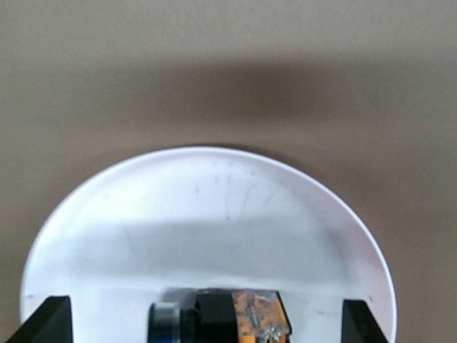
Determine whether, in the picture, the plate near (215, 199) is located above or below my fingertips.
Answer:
above
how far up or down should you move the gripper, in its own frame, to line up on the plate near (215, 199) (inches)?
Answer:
1.0 in up
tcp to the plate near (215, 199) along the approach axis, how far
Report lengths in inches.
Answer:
2.6 in
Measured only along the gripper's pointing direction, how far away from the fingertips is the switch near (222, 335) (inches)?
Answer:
1.7 in
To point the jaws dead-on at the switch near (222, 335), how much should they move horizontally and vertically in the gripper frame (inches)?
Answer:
0.1 in to the right / 1.3 in down
